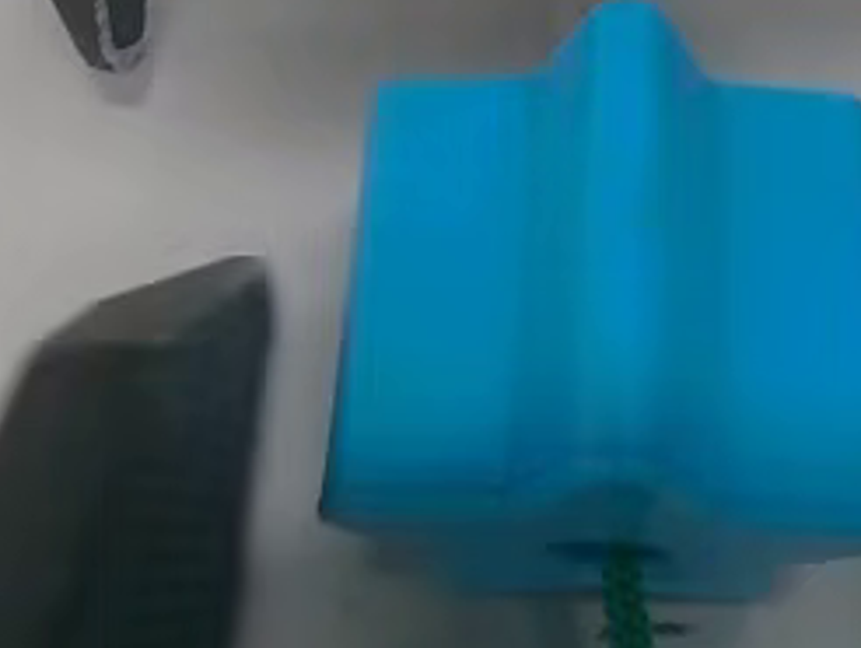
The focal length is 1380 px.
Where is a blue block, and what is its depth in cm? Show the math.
Pixel: (617, 331)
Opposite edges: (611, 546), (630, 3)
Apparent size = √((630 - 611)² + (546 - 3)²) = 543 px
Physical size ≈ 3.2 cm
Depth = focal length × physical size / apparent size = 1380 × 3.2 / 543 = 8.1 cm
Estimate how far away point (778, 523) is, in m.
0.07
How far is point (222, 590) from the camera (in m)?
0.08
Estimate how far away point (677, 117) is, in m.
0.08
